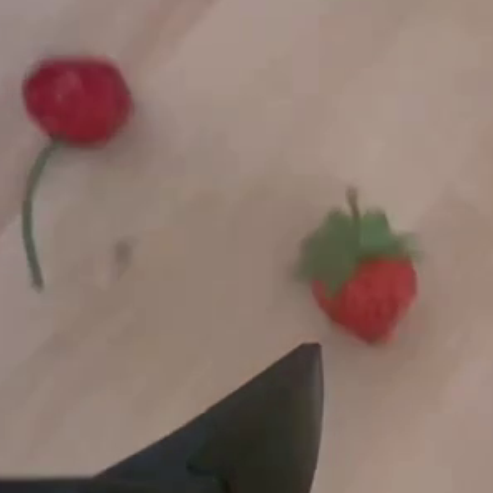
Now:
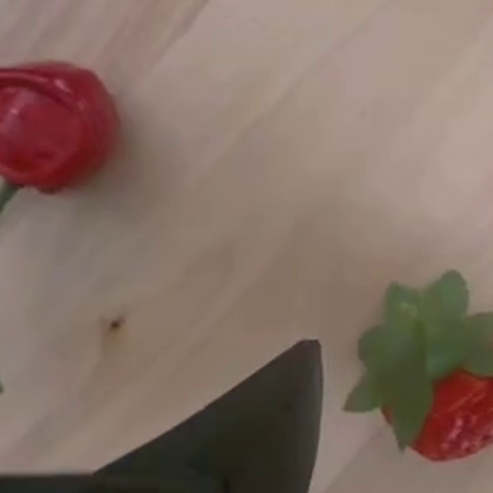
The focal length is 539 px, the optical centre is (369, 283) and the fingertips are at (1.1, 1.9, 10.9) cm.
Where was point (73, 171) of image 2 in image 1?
[101, 132]
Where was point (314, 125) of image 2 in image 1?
[271, 107]
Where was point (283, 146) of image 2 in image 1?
[248, 122]
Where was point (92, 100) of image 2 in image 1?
[115, 85]
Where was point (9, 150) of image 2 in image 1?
[58, 112]
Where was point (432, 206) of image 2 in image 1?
[358, 163]
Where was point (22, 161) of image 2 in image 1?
[66, 121]
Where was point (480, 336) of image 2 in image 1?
[395, 248]
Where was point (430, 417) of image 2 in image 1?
[345, 286]
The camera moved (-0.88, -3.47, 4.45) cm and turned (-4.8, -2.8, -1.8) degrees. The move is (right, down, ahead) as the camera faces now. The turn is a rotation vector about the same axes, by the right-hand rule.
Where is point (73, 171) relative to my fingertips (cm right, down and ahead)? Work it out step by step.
Match in image 1: (101, 132)
Lens distortion: small
With the camera's turn undone = (101, 132) rotated by (4.8, 2.8, 1.8) degrees = (132, 78)
Disparity in y = 78 − 171 = -93 px
Pixels from centre = 78 − 283 = -205 px
Depth = (focal length × move down − pixels from centre × move ahead) ÷ disparity = (539 × (-3.47) − (-205) × 4.45) ÷ (-93) = (-1870.33 − (-912.25)) ÷ (-93) = -958.08 ÷ (-93) = 10.3 cm
Right of the camera = (x − centre x) × depth ÷ focal length = (73 − 369) × 10.3 ÷ 539 = -5.7 cm
Down from the camera = (y − centre y) × depth ÷ focal length = (171 − 283) × 10.3 ÷ 539 = -2.1 cm
From the fingertips = (right, down, depth) − fingertips = (-5.7, -2.1, 10.3) − (1.1, 1.9, 10.9) = (-6.8, -4.0, -0.6) cm
Is that point where the fingertips would close? no
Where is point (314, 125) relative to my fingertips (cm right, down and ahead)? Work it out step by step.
Match in image 1: (271, 107)
Lens distortion: small
With the camera's turn undone = (271, 107) rotated by (4.8, 2.8, 1.8) degrees = (302, 54)
Disparity in y = 54 − 125 = -71 px
Pixels from centre = 54 − 283 = -229 px
Depth = (focal length × move down − pixels from centre × move ahead) ÷ disparity = (539 × (-3.47) − (-229) × 4.45) ÷ (-71) = (-1870.33 − (-1019.05)) ÷ (-71) = -851.28 ÷ (-71) = 12.0 cm
Right of the camera = (x − centre x) × depth ÷ focal length = (314 − 369) × 12.0 ÷ 539 = -1.2 cm
Down from the camera = (y − centre y) × depth ÷ focal length = (125 − 283) × 12.0 ÷ 539 = -3.5 cm
From the fingertips = (right, down, depth) − fingertips = (-1.2, -3.5, 12.0) − (1.1, 1.9, 10.9) = (-2.3, -5.4, 1.1) cm
Is that point where the fingertips would close? no
